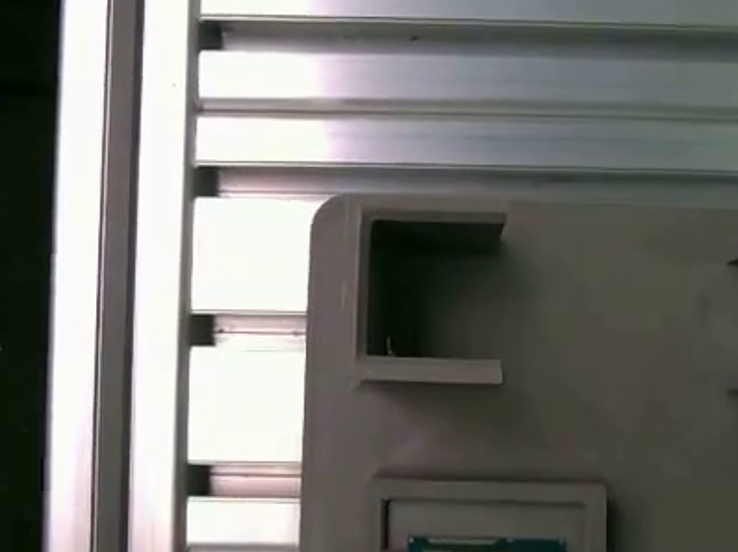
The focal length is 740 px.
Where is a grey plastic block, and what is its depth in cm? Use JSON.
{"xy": [414, 508], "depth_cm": 17.9}
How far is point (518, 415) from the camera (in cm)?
18.9
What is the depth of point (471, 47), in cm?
20.2
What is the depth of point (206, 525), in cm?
19.6
